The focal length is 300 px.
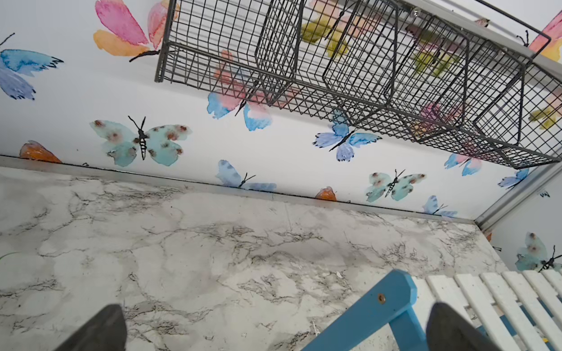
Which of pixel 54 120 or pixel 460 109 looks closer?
pixel 54 120

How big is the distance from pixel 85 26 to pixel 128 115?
0.131 metres

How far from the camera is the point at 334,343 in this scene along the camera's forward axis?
0.846 ft

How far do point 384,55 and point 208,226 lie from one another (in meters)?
0.382

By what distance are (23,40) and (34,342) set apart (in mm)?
333

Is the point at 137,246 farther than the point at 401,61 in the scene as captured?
No

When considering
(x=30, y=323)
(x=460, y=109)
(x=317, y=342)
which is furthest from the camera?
(x=460, y=109)

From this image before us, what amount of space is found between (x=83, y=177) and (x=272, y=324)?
14.08 inches

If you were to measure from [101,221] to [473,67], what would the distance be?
63.4 cm

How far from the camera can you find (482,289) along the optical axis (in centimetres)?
25.6

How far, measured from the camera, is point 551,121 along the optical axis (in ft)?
2.201

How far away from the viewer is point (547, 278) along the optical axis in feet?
1.004

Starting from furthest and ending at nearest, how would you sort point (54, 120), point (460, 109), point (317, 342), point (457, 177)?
point (457, 177) → point (460, 109) → point (54, 120) → point (317, 342)

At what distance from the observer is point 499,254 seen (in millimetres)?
862

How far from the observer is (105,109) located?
0.442 metres

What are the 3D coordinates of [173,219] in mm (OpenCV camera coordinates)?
(-175, 65, 492)

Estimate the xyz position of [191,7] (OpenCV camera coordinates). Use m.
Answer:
(-0.110, -0.193, 0.350)

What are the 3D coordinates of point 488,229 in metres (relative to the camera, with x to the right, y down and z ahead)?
(0.573, 0.134, 0.882)

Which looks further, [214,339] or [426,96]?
[426,96]

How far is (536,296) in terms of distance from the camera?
0.282m

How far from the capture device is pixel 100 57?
1.281 ft

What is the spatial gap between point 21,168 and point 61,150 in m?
0.056

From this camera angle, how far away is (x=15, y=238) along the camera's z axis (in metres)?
0.381
